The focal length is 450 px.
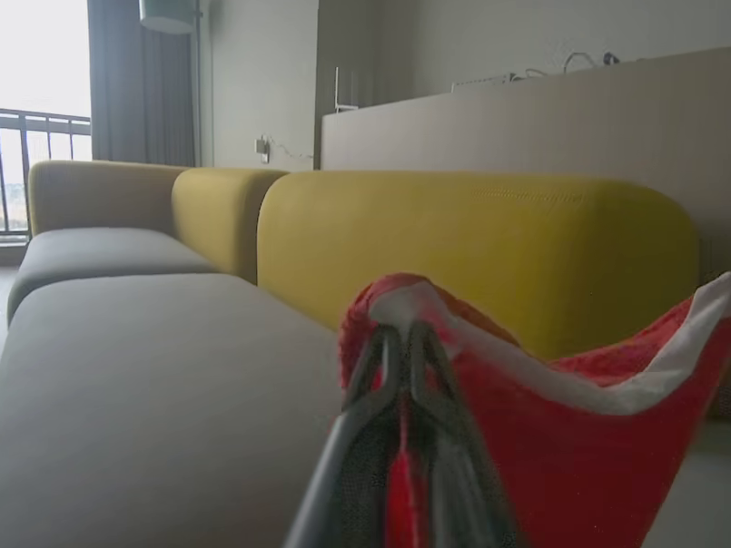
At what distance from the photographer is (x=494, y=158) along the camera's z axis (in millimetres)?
972

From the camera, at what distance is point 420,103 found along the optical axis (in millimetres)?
1175

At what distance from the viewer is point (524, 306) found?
552 millimetres

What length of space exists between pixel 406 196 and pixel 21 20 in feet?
10.093

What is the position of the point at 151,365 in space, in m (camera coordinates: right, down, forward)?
(-0.316, 0.134, 0.677)

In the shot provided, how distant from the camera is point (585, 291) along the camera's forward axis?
0.503 m

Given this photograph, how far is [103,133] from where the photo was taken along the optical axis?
2.808 metres

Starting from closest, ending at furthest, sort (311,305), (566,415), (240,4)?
1. (566,415)
2. (311,305)
3. (240,4)

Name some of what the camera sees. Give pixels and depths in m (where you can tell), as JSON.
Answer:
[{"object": "garment", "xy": [590, 458]}, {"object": "grey sofa seat", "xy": [135, 386], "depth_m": 0.615}]

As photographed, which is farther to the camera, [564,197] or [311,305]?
[311,305]

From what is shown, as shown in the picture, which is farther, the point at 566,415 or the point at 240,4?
the point at 240,4

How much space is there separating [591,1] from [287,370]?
1.088 meters

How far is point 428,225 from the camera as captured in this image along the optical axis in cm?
71.4

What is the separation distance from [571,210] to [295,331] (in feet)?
1.774

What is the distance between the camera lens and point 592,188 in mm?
543

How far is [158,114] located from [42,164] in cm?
104.7

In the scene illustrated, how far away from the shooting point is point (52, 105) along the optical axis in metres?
2.769

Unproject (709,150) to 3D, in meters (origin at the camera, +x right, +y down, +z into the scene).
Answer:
(0.521, -0.188, 0.623)
